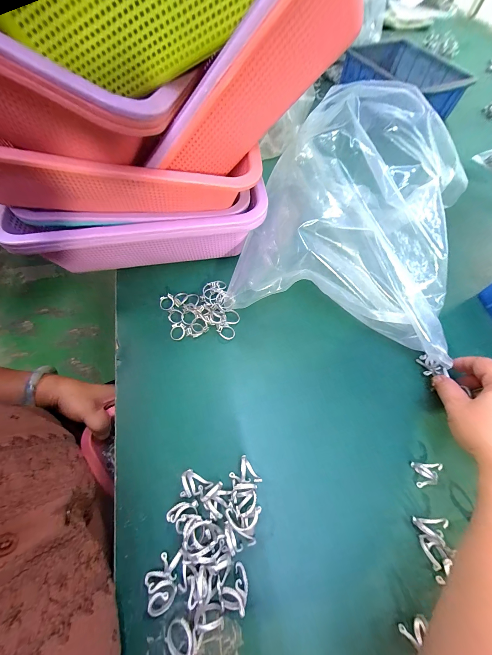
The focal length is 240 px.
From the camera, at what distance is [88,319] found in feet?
3.62

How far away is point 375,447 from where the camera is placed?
254mm

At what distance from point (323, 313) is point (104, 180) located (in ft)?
0.90

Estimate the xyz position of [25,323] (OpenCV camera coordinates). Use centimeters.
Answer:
(-98.6, -2.0, 107.8)

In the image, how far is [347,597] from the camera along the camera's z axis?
0.665 ft

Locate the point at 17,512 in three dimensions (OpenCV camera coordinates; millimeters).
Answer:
(-160, 130, 169)

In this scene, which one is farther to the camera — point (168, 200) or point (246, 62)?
point (168, 200)

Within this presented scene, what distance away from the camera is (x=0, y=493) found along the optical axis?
169 millimetres

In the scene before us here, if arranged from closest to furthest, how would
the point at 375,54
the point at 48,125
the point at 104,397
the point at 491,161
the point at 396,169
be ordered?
the point at 48,125
the point at 396,169
the point at 104,397
the point at 491,161
the point at 375,54

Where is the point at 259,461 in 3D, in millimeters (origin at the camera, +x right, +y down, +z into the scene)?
(14, 138, 248)

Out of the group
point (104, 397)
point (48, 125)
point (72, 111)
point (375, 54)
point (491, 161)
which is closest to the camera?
point (72, 111)

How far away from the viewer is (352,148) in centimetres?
26.3

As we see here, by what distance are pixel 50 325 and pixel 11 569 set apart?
1.22 metres

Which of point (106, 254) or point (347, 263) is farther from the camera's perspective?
point (106, 254)

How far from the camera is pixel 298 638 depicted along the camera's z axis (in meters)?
0.19

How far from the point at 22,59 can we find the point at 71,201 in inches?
5.09

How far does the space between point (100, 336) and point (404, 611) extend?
121.2 centimetres

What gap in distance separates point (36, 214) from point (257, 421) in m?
0.32

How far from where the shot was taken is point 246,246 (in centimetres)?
31.7

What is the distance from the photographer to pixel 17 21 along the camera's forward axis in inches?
5.39

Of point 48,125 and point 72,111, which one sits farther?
point 48,125

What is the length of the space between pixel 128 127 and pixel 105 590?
1.125 feet

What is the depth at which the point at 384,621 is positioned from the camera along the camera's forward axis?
196 millimetres
